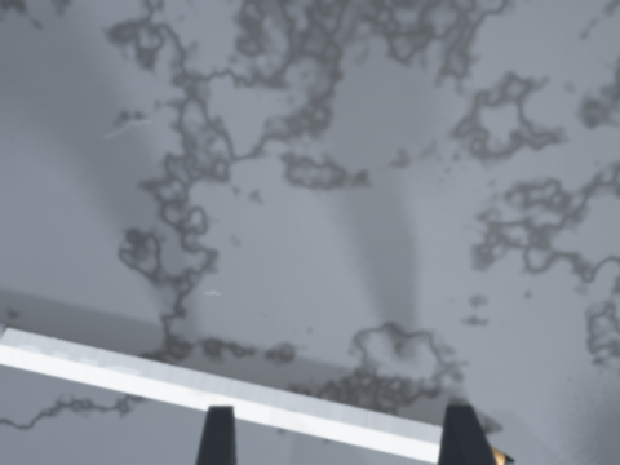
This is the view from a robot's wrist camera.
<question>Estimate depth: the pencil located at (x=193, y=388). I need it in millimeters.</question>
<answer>About 144 millimeters</answer>
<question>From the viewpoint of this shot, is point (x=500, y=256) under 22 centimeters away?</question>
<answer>Yes</answer>
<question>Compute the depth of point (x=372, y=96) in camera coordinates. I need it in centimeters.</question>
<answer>About 13.1 centimeters</answer>
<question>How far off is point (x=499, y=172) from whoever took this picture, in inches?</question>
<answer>About 5.3 inches</answer>
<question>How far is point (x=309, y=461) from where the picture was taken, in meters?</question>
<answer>About 0.158 meters</answer>
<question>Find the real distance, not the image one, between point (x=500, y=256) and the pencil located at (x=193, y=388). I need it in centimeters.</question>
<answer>About 7.5 centimeters</answer>
